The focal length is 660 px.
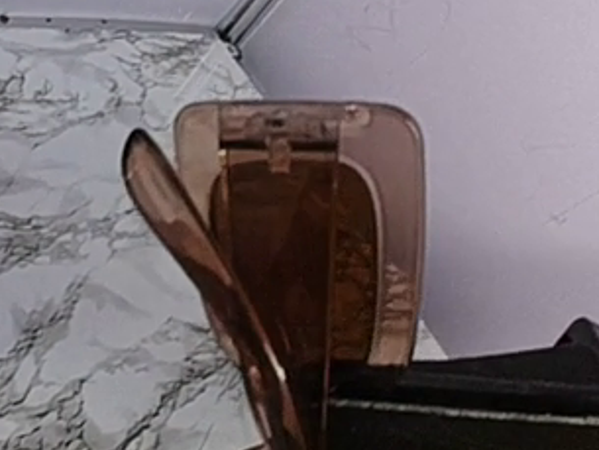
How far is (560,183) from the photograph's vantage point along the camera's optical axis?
0.683 meters

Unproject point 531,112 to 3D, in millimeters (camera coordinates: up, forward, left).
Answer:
(121, 690, -254)

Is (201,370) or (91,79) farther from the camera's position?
(91,79)

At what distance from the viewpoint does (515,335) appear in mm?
735

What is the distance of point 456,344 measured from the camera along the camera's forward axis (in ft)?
2.556

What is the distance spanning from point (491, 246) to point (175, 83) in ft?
1.299

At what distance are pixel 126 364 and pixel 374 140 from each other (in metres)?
0.378

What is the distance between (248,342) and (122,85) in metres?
0.559

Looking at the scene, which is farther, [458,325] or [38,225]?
[458,325]

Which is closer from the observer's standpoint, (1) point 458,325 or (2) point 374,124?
(2) point 374,124

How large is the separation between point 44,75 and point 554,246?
55.5cm

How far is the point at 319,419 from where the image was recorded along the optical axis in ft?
0.426

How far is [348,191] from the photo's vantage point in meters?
0.113

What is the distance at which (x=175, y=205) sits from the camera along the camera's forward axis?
10.9cm

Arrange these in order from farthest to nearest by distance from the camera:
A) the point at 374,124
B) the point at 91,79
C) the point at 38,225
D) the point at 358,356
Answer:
1. the point at 91,79
2. the point at 38,225
3. the point at 358,356
4. the point at 374,124

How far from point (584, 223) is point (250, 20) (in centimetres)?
49.5

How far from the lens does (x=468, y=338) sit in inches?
30.34

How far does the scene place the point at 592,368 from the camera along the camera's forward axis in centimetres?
14.8

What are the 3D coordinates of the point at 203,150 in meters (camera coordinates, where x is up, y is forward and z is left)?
(0.013, 0.111, 0.016)

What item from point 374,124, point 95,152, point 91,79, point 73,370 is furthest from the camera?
point 91,79

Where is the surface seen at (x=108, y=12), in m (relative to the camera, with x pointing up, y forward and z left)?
(0.242, 0.708, 0.215)

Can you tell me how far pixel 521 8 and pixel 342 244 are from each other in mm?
652

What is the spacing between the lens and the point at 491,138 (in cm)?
72.1
